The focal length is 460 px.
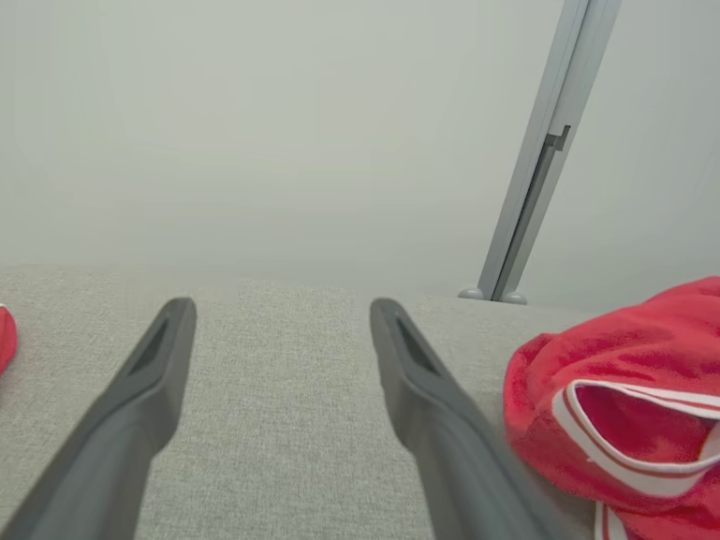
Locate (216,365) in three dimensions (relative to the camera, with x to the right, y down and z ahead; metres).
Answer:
(-0.095, 0.064, 0.295)

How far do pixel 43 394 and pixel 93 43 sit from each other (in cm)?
54.0

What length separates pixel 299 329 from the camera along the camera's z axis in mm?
355

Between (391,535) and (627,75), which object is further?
(627,75)

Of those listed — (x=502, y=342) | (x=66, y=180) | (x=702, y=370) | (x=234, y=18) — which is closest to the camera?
(x=702, y=370)

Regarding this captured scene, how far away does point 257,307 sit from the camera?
378 millimetres

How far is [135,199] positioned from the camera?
0.678 meters

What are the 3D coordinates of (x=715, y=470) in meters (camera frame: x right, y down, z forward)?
(0.144, 0.082, 0.199)

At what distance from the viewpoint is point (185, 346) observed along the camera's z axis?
88mm

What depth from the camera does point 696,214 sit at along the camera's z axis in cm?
73.5

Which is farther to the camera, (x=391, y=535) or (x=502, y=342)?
(x=502, y=342)

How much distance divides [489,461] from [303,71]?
632mm

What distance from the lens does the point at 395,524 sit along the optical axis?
0.215 m

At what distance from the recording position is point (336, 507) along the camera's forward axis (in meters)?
0.217

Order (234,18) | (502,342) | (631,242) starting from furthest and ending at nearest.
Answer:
(631,242) → (234,18) → (502,342)

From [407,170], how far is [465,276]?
0.199m

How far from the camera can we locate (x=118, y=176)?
0.661 meters

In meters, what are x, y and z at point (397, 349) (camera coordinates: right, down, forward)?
(0.007, 0.016, 0.090)

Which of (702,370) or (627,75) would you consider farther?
(627,75)

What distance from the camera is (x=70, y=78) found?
0.597 m

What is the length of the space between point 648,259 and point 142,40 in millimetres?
809

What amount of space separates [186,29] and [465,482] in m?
0.672

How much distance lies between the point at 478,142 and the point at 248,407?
21.14 inches
